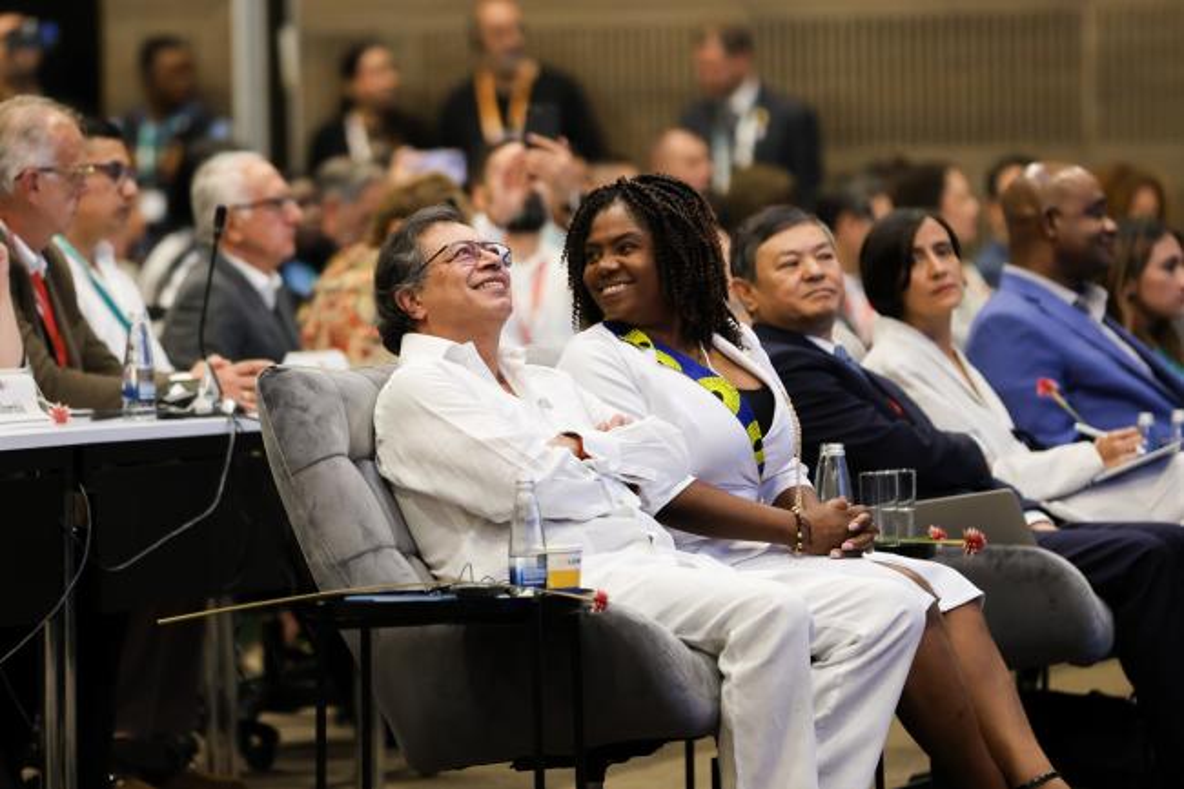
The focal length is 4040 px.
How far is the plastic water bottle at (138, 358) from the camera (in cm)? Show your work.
Edge pixels: (140, 315), (140, 415)
Actual size ≈ 23.3 cm
Apparent size = 415 - 315 = 100 px
Distance = focal length * actual size / apparent size = 4040 * 23.3 / 100 = 941.3 cm
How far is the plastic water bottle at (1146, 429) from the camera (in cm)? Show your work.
Edge pixels: (1147, 411), (1141, 451)
Actual size ≈ 10.8 cm
Apparent size = sqrt((1147 - 1141)^2 + (451 - 411)^2) = 40 px
Distance = focal length * actual size / apparent size = 4040 * 10.8 / 40 = 1090.8 cm
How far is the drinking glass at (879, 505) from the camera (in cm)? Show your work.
Edge pixels: (879, 470), (879, 543)
Actual size ≈ 15.9 cm
Apparent size = 543 - 470 = 73 px
Distance = focal length * actual size / apparent size = 4040 * 15.9 / 73 = 879.9 cm
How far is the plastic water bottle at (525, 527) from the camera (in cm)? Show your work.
Edge pixels: (528, 480), (528, 588)
Actual size ≈ 19.5 cm
Apparent size = 588 - 480 = 108 px
Distance = focal length * actual size / apparent size = 4040 * 19.5 / 108 = 729.4 cm
